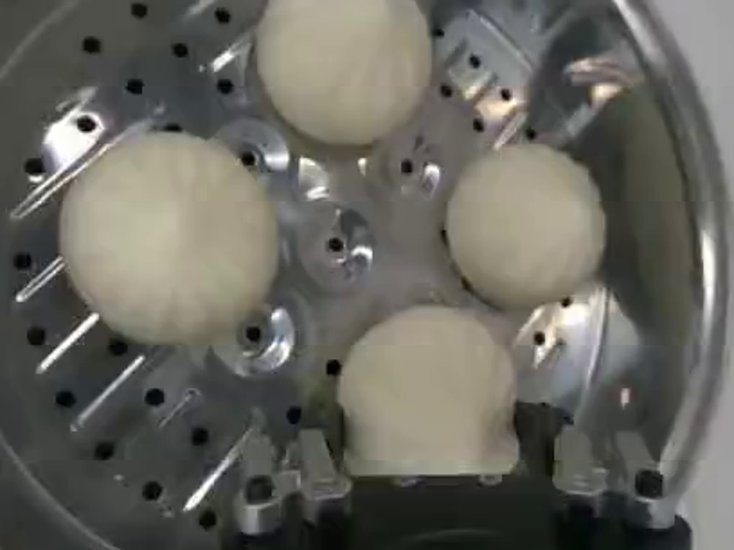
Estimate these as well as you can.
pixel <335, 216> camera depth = 25.4cm
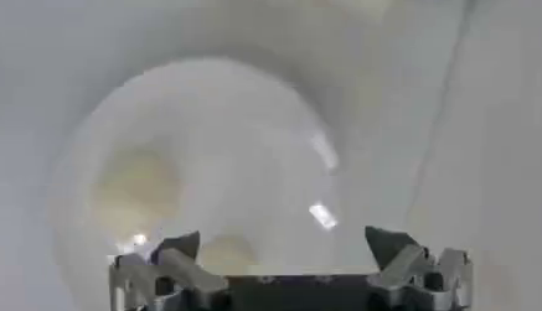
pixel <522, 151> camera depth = 45.9cm
